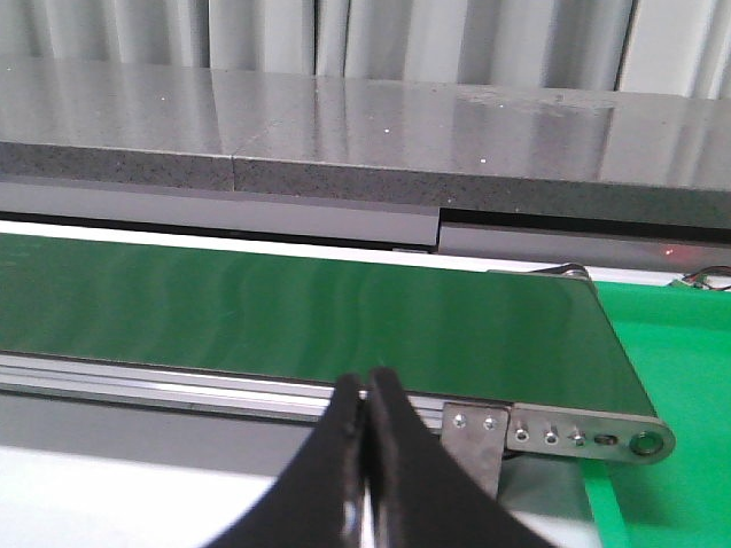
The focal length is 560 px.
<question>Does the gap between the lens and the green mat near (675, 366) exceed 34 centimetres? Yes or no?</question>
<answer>yes</answer>
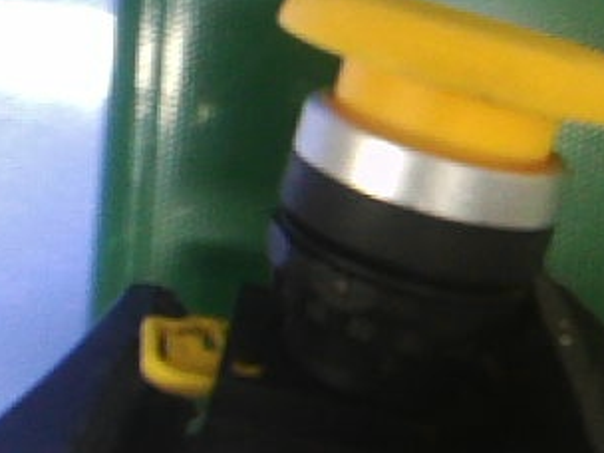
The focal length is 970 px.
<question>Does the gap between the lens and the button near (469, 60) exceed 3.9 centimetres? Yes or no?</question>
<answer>yes</answer>
